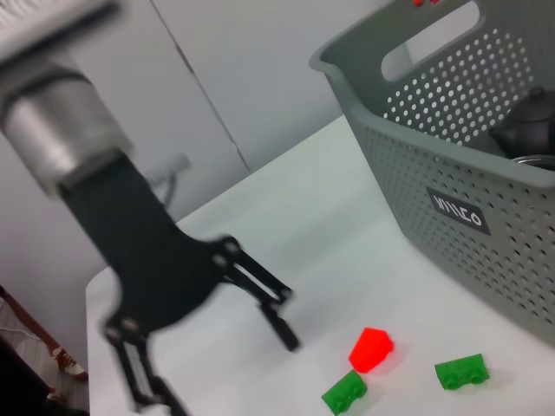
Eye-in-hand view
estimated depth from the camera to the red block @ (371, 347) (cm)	40.0
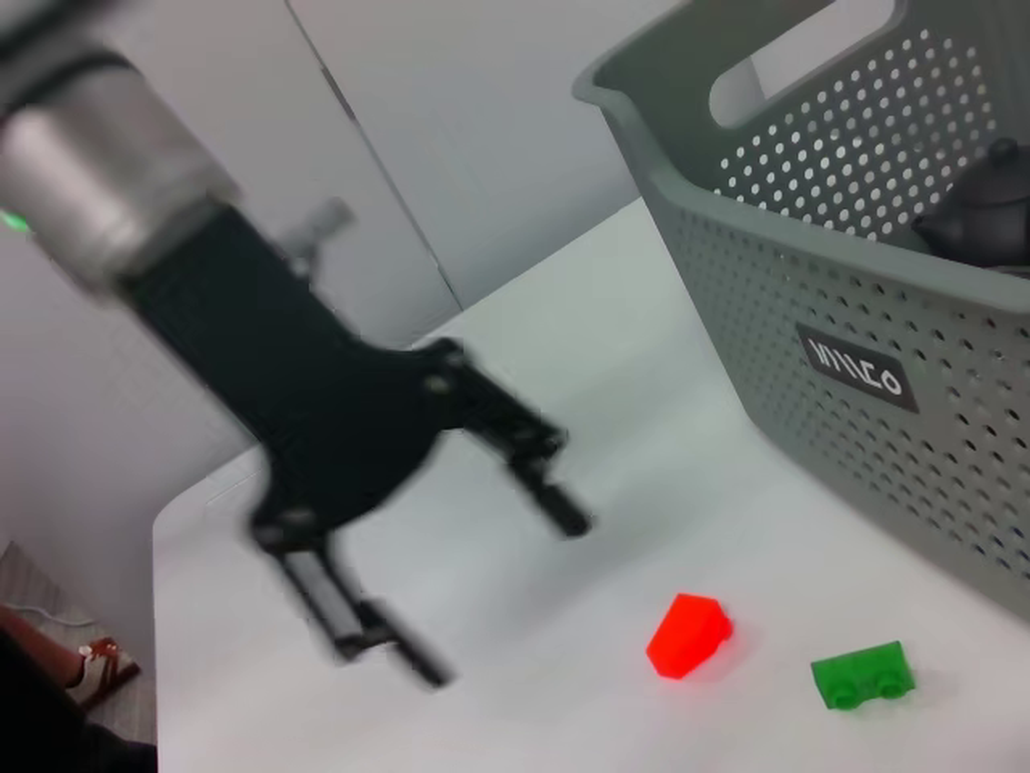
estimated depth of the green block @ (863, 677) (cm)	34.2
